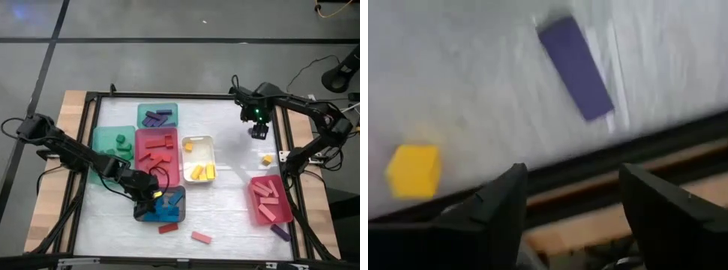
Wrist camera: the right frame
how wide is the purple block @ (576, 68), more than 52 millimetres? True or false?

False

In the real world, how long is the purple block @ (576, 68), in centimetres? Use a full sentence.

The longest visible dimension of the purple block @ (576, 68) is 7.9 centimetres.

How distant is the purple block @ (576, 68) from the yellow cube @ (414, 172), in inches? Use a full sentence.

The segment joining the yellow cube @ (414, 172) and the purple block @ (576, 68) has a length of 5.6 inches.

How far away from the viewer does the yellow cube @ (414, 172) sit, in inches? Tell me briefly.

The yellow cube @ (414, 172) is at a depth of 7.2 inches.

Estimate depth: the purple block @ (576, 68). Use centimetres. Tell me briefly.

The purple block @ (576, 68) sits 16.9 centimetres from the camera.

